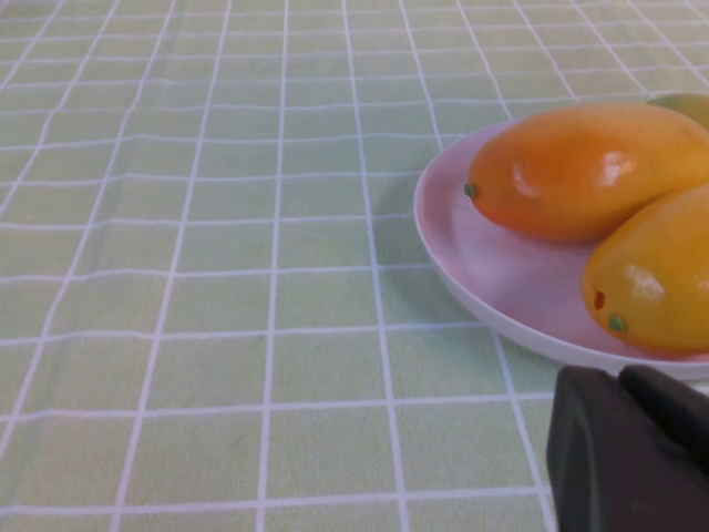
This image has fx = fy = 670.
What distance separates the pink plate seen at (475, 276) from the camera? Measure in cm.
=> 30.2 centimeters
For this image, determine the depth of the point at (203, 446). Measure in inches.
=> 9.6 inches
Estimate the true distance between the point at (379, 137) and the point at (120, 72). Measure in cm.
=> 20.1 centimeters
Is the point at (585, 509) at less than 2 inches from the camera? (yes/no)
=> No
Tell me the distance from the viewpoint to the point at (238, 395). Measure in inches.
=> 10.3 inches
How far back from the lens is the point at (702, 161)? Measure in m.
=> 0.282 meters
